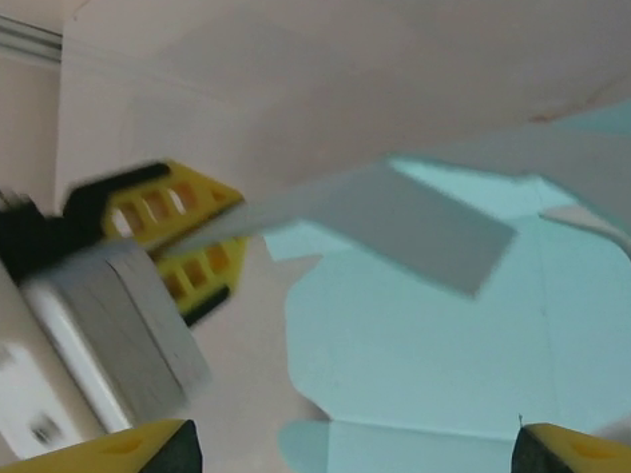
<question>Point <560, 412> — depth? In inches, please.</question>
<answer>The camera is 8.5 inches from point <560, 412>.</answer>
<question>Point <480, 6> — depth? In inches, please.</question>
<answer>The camera is 10.2 inches from point <480, 6>.</answer>
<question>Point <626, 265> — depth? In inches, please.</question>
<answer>The camera is 7.9 inches from point <626, 265>.</answer>
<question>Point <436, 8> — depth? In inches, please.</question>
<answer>The camera is 11.0 inches from point <436, 8>.</answer>
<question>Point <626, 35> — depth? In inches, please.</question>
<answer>The camera is 8.2 inches from point <626, 35>.</answer>
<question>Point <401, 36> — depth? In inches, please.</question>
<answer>The camera is 11.6 inches from point <401, 36>.</answer>
